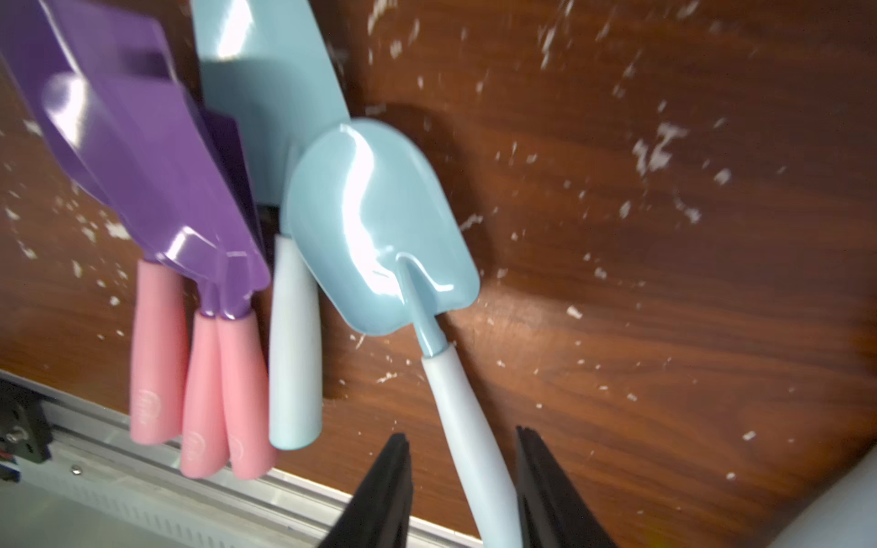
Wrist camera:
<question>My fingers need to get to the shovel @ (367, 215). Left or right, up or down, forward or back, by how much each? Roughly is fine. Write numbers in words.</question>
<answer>Left one inch; up two inches; forward three inches</answer>
